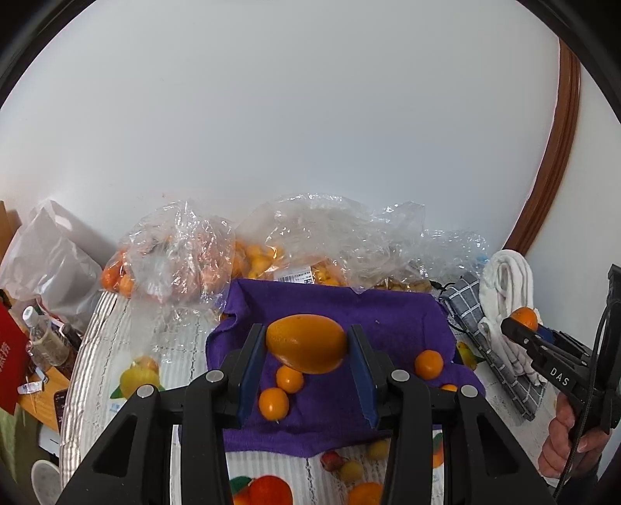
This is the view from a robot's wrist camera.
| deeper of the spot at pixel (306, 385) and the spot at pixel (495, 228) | The spot at pixel (495, 228) |
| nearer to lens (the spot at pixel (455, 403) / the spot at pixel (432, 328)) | The spot at pixel (455, 403) |
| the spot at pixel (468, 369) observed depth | 11 inches |
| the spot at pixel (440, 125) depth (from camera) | 12 inches |
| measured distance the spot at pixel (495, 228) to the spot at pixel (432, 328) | 15 inches |
